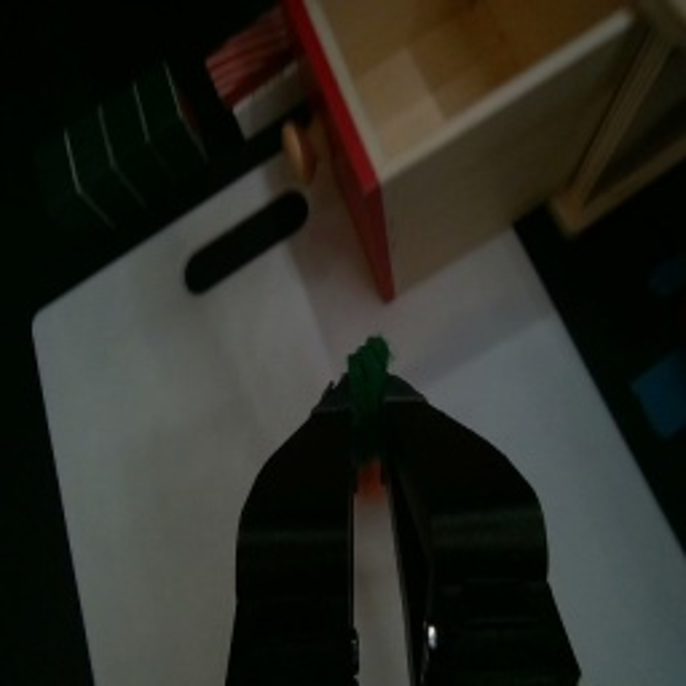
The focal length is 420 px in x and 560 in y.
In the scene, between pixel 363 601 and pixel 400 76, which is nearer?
pixel 363 601

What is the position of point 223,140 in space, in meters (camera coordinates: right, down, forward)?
(-0.076, -0.094, 0.261)

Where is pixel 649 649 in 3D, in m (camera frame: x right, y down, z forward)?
(0.125, 0.095, 0.171)

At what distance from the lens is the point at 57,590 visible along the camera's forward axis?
0.211m

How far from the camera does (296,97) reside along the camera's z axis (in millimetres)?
252

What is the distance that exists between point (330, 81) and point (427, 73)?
122 mm

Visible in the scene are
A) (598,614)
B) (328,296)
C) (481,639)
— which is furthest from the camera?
(328,296)

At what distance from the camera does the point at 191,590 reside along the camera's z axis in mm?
203

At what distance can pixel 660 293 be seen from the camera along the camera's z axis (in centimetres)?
20.5

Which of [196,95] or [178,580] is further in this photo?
[196,95]

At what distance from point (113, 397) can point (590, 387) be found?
24.9 centimetres

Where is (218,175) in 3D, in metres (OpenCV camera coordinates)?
(-0.078, -0.076, 0.257)

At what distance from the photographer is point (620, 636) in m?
0.174

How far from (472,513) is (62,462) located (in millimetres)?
237

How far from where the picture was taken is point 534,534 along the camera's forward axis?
0.071 meters

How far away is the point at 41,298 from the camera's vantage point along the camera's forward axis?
0.834ft

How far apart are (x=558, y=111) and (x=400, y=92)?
11.2 cm

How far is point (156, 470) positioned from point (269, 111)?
0.544 feet

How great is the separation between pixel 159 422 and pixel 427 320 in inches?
5.85

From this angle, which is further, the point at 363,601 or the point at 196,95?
the point at 196,95

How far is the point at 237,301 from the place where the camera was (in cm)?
23.6

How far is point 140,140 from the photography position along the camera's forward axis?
0.230m

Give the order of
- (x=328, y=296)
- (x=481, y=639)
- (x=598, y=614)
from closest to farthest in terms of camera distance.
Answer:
(x=481, y=639)
(x=598, y=614)
(x=328, y=296)
